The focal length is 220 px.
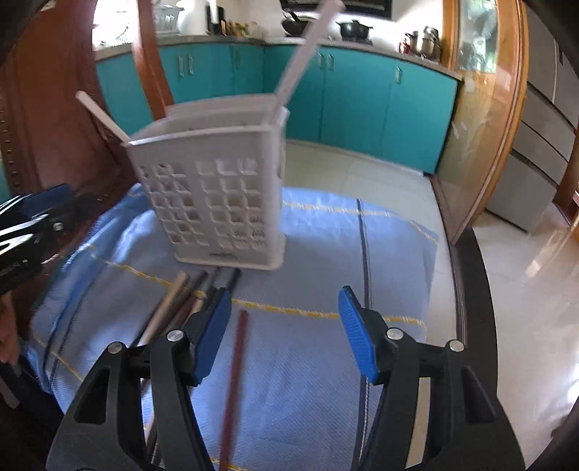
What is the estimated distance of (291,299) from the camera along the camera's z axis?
213 mm

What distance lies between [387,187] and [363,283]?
1.13 m

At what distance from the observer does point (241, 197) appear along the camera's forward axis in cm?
17.1

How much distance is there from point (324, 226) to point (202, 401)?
0.24m

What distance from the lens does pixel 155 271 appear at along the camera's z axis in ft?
0.76

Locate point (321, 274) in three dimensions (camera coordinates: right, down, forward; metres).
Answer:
(0.037, 0.042, 0.233)

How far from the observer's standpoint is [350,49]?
0.94 meters

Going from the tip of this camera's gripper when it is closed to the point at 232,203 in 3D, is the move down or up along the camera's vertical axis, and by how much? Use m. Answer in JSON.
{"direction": "up", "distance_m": 0.062}

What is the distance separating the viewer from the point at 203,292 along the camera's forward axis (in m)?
0.22

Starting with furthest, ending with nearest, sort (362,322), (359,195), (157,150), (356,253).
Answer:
(359,195)
(356,253)
(157,150)
(362,322)

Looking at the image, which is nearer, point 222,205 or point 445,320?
point 222,205

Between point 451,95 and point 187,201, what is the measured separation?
4.915 feet

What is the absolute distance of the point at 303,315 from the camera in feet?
0.66

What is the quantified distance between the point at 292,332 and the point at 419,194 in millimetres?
1299

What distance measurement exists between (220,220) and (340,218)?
16.5 centimetres

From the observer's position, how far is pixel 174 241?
8.98 inches

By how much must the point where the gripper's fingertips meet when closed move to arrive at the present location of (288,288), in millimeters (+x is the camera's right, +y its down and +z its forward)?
(1, 18, 93)

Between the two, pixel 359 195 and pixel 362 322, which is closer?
pixel 362 322

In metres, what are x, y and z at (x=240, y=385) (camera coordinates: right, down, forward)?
(-0.038, 0.124, 0.150)

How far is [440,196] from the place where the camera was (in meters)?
1.09

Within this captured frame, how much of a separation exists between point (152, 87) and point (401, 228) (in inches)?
16.89

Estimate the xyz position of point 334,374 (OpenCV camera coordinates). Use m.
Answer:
(0.040, 0.116, 0.156)

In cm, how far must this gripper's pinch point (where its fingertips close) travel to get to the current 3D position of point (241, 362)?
9.1

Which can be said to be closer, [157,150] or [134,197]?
[157,150]

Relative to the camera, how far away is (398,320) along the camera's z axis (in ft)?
0.61

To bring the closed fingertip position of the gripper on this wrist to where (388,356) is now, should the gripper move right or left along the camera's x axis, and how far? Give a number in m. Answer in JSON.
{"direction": "right", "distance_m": 0.035}

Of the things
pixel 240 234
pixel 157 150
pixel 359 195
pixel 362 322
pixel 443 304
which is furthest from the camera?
pixel 359 195
